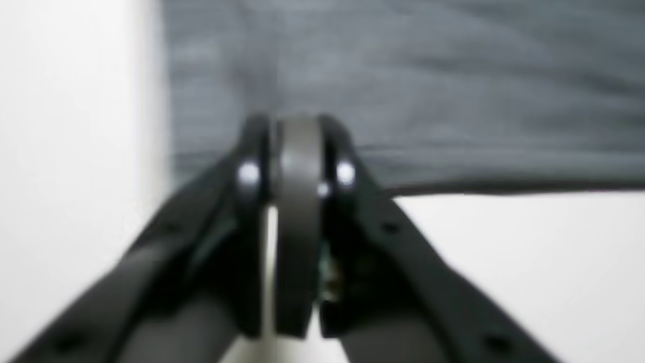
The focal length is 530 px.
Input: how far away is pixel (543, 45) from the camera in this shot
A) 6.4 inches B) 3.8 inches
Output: A)
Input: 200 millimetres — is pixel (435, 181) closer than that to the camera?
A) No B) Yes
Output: B)
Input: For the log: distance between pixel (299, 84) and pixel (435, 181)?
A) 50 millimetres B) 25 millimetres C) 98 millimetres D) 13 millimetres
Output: A)
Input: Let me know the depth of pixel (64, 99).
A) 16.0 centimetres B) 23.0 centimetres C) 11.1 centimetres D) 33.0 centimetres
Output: A)
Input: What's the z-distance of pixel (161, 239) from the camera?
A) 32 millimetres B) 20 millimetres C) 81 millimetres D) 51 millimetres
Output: C)
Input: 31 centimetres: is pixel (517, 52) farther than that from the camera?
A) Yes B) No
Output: B)
